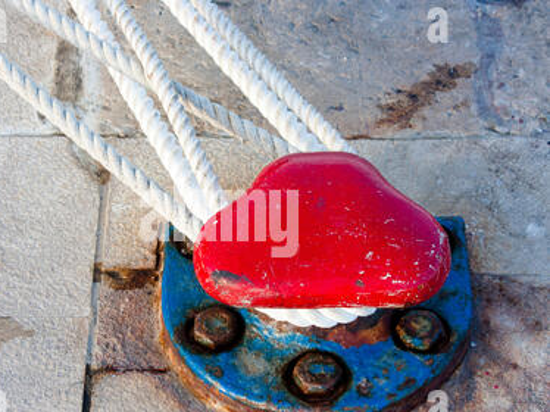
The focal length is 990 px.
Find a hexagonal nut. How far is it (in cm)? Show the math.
Position in the image: (318, 374)
Opposite edges: (291, 373), (344, 377)
Span in pixels = √((344 − 291)² + (377 − 373)²) = 53 px
Actual span ≈ 7.1 cm
Depth = focal length × actual span ÷ span in pixels = 990 × 7.1 ÷ 53 = 132.6 cm
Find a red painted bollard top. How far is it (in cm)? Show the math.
Position in the image: (321, 239)
Opposite edges: (197, 242), (447, 239)
Span in pixels = √((447 − 197)² + (242 − 239)²) = 250 px
Actual span ≈ 29.5 cm
Depth = focal length × actual span ÷ span in pixels = 990 × 29.5 ÷ 250 = 116.8 cm
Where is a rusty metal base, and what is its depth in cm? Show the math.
Position in the image: (283, 342)
Opposite edges: (171, 359), (465, 350)
Span in pixels = √((465 − 171)² + (359 − 350)²) = 294 px
Actual span ≈ 40.2 cm
Depth = focal length × actual span ÷ span in pixels = 990 × 40.2 ÷ 294 = 135.4 cm
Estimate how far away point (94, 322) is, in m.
1.452
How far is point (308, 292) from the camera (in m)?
1.157
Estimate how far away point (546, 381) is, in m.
1.374
